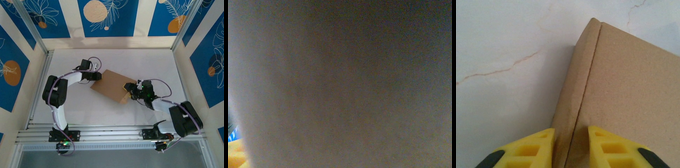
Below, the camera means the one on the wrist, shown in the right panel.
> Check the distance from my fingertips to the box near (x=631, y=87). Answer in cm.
6 cm
